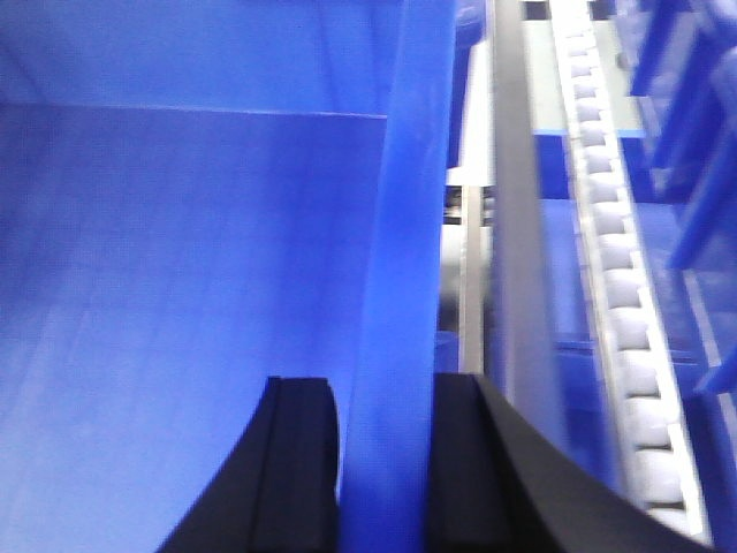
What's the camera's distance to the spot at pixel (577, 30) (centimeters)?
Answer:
Looking through the camera, the spot at pixel (577, 30) is about 64.2cm away.
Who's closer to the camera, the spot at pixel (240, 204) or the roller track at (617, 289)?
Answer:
Looking at the spot at pixel (240, 204) and the roller track at (617, 289), what sits nearer the lens is the spot at pixel (240, 204).
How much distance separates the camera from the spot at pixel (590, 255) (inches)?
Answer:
The distance from the camera to the spot at pixel (590, 255) is 18.1in.
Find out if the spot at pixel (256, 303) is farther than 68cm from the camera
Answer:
no
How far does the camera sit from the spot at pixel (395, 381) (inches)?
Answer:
From the lens, the spot at pixel (395, 381) is about 4.1in away.
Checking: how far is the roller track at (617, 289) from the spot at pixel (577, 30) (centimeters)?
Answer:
The spot at pixel (577, 30) lies at a distance from the roller track at (617, 289) of about 34.9cm.
